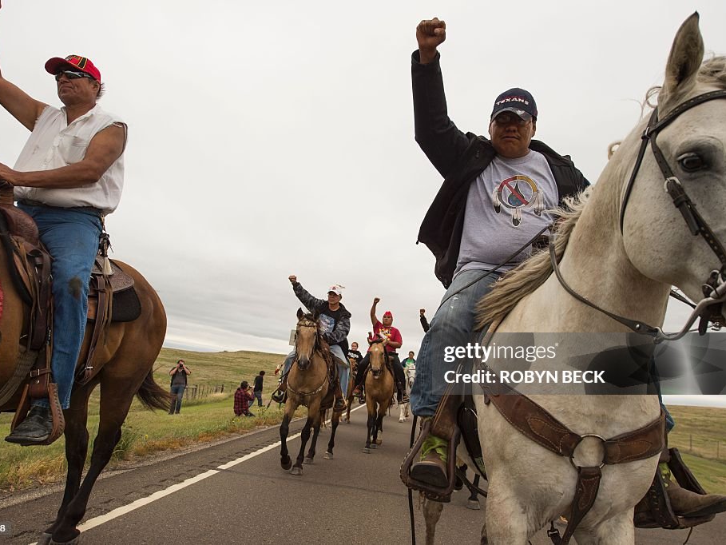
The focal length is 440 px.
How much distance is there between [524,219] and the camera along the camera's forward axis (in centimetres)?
291

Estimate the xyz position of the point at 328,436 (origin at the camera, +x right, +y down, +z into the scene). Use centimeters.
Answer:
(-101, 481, 1290)

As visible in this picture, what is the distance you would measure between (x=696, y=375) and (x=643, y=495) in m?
0.64

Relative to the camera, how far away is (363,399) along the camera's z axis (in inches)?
645

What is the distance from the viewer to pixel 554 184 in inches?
121

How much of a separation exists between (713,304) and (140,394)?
482cm

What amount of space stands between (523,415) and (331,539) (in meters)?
3.25

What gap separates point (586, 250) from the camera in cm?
201

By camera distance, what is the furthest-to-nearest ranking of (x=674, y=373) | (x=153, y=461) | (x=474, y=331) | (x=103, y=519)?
(x=153, y=461) > (x=103, y=519) > (x=474, y=331) > (x=674, y=373)

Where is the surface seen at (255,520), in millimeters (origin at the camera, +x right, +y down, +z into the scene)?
(-1130, 2618, 4626)

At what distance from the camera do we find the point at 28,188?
2979mm

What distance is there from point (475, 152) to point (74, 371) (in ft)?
10.2

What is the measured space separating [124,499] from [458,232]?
4.64 meters

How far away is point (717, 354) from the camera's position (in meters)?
1.68

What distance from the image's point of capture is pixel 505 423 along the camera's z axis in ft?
6.68

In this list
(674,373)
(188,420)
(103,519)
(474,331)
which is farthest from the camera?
(188,420)

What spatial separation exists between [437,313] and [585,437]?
1.14 meters

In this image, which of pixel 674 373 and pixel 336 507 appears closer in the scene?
pixel 674 373

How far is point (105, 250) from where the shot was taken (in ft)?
11.3

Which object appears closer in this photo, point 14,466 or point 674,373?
point 674,373

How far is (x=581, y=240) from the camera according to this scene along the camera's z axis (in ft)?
6.70

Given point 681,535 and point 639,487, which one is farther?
point 681,535

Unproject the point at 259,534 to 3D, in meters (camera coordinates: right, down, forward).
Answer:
(-1.00, 2.53, 4.23)
